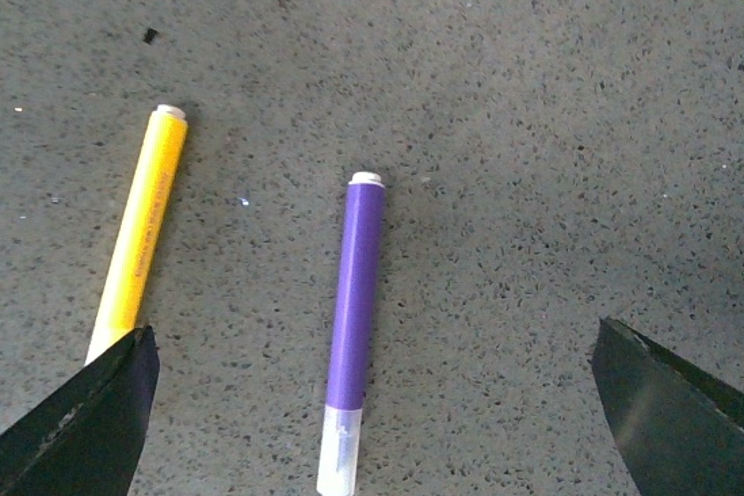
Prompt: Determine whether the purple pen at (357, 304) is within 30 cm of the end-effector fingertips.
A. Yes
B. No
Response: A. Yes

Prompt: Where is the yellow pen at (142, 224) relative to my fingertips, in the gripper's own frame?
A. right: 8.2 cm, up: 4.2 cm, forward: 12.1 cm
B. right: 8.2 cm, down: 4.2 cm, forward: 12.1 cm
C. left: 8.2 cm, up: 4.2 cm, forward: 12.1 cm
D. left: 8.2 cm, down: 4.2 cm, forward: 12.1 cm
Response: D. left: 8.2 cm, down: 4.2 cm, forward: 12.1 cm

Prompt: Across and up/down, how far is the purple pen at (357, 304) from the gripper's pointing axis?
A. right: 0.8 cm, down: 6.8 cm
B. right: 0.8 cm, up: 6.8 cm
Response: A. right: 0.8 cm, down: 6.8 cm

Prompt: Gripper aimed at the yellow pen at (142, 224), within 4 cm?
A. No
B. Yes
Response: A. No

